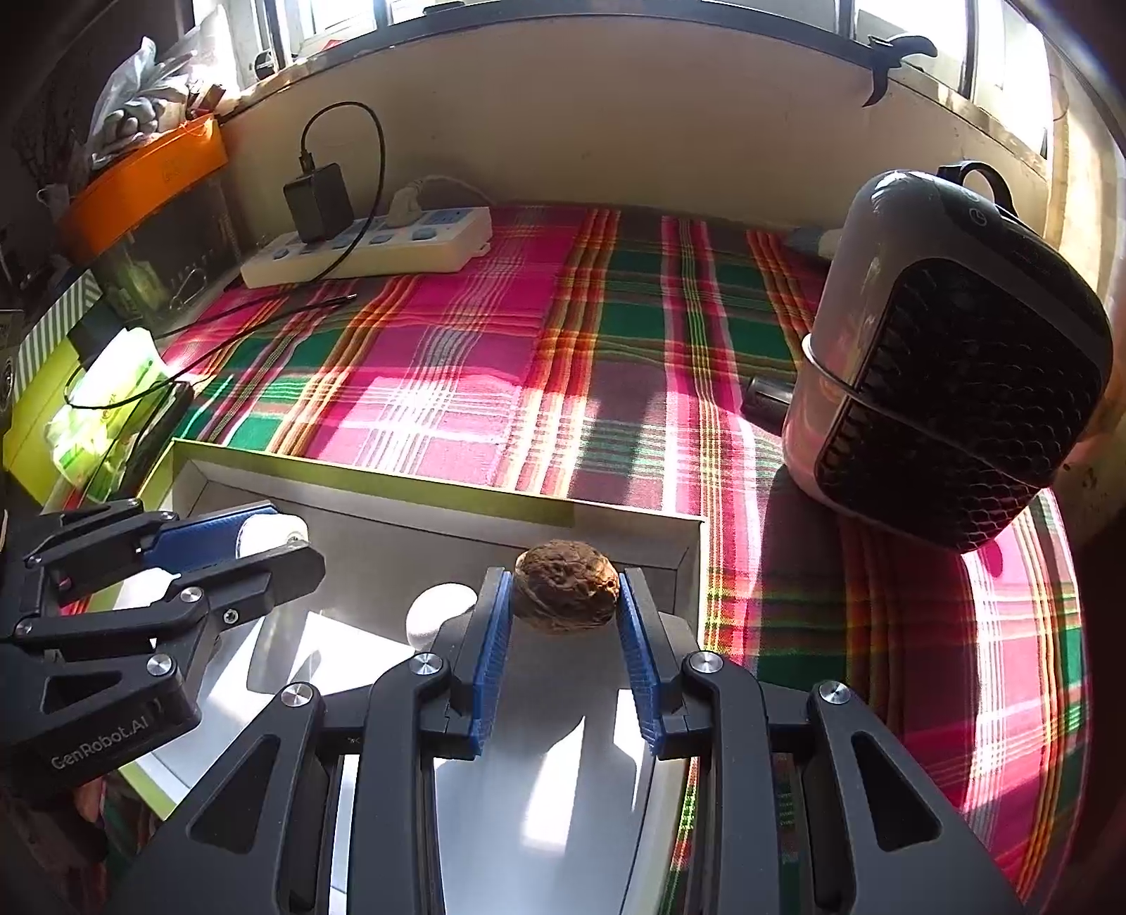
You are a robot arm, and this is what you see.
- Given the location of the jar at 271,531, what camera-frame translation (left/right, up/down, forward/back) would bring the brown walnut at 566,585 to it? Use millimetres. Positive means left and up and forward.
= [+99, +9, +15]
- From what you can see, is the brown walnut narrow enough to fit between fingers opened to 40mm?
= Yes
